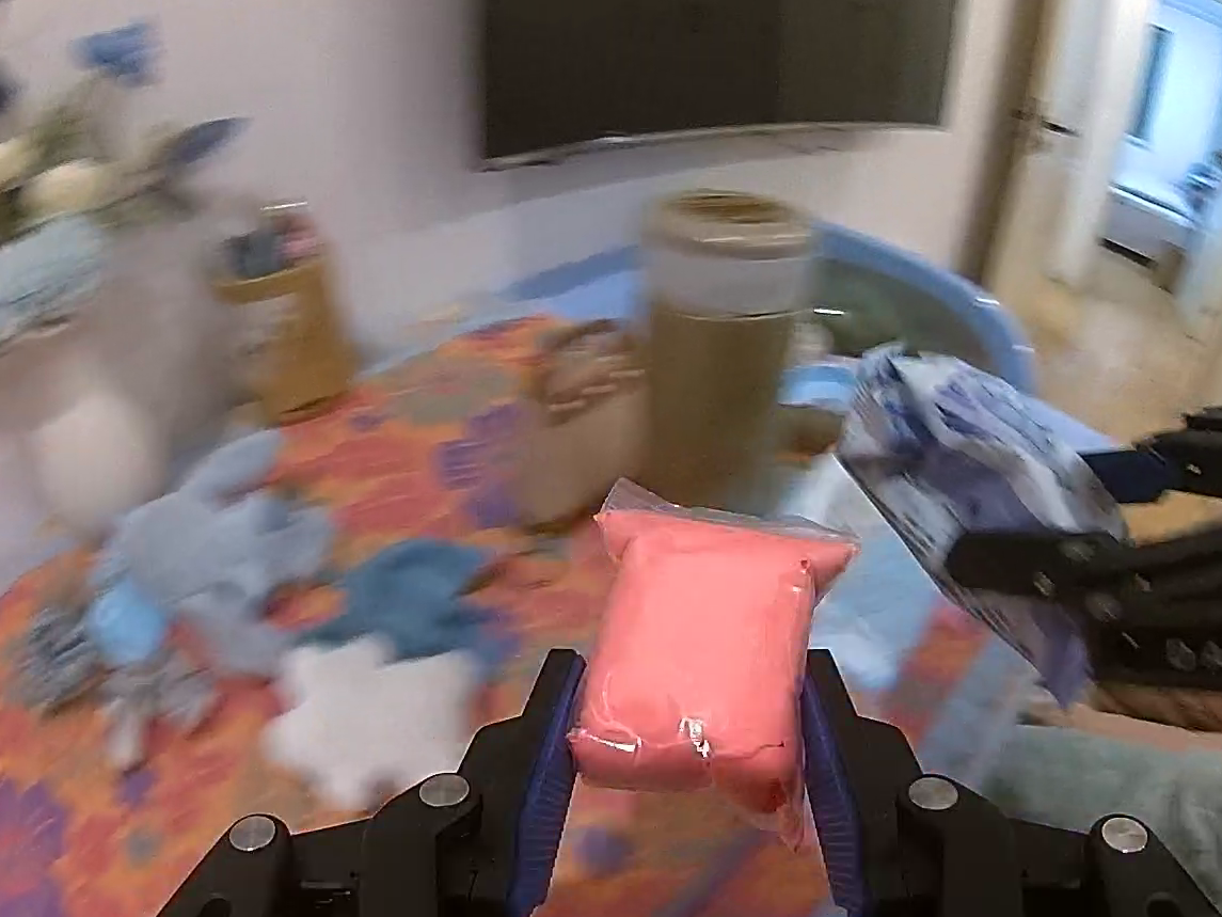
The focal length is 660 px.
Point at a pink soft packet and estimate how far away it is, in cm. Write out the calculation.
Position in the image: (704, 639)
Edge pixels: (597, 631), (802, 676)
Span in pixels = sqrt((802 - 597)**2 + (676 - 631)**2) = 210 px
Physical span ~ 3.6 cm
Depth = focal length * physical span / span in pixels = 660 * 3.6 / 210 = 11.3 cm
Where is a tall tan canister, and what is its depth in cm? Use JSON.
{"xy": [723, 365], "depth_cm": 25.0}
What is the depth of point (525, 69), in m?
0.414
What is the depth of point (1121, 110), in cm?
218.9
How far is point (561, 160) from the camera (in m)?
0.605
